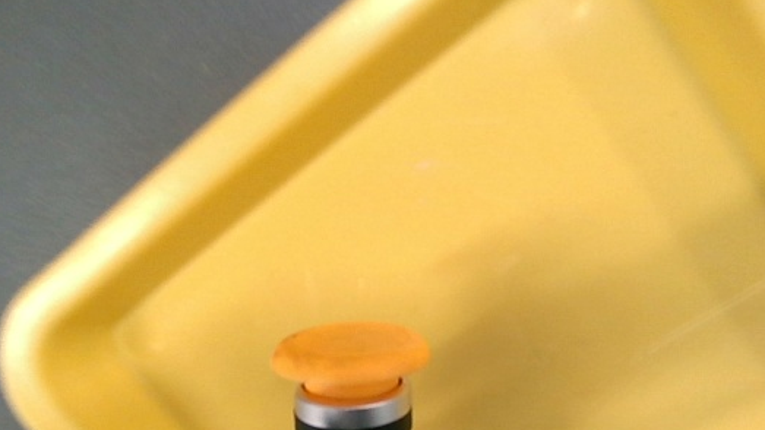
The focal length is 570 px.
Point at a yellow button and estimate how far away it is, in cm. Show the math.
Location: (345, 363)
Edges: (278, 372), (427, 351)
Span in the image = √((427 - 278)² + (372 - 351)²) = 150 px
True span ≈ 3.7 cm
Depth = focal length × true span / span in the image = 570 × 3.7 / 150 = 14.1 cm
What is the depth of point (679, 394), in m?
0.20
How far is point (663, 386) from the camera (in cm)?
20.0
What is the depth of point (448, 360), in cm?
20.3
